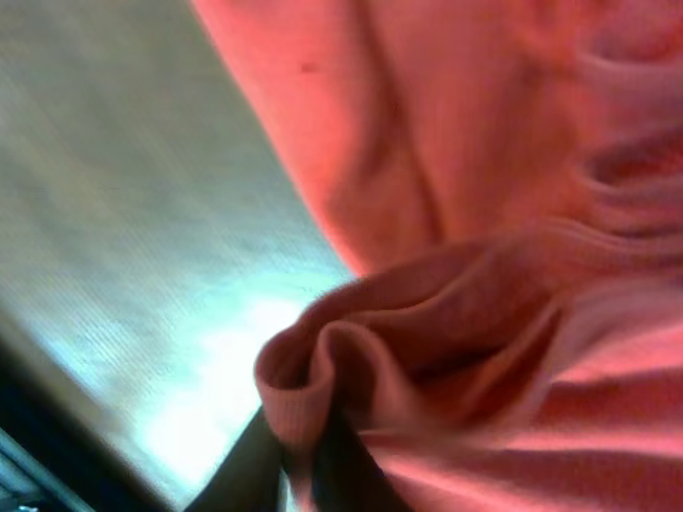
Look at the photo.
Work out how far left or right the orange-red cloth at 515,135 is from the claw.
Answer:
right: 4.5 cm
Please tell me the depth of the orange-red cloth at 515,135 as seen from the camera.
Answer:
roughly 9.5 cm
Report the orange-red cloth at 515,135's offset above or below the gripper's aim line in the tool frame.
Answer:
up: 5.4 cm
